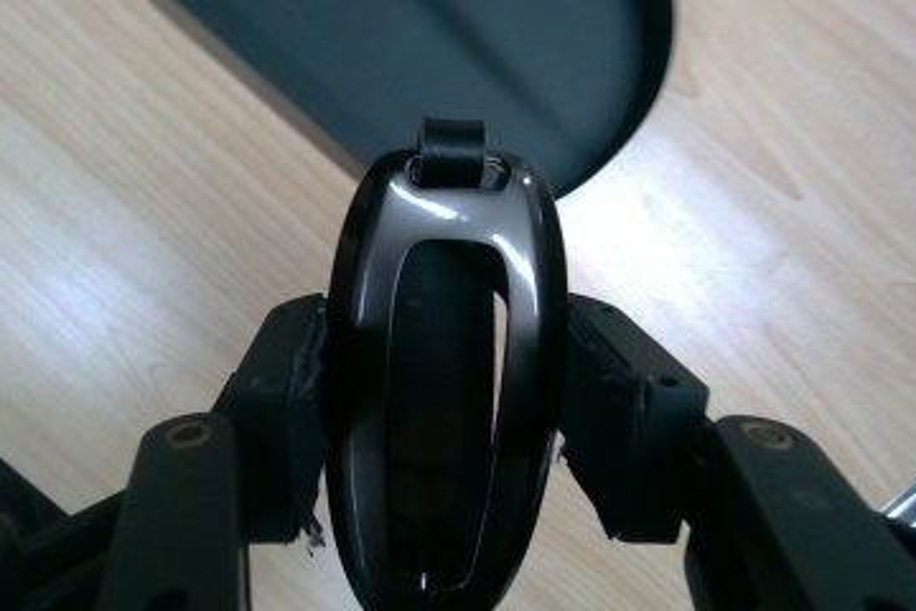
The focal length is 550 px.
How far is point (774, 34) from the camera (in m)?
0.26
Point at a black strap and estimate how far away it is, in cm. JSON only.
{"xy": [449, 166], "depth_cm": 8.8}
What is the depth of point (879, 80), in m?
0.26
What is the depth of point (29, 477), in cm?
30.5
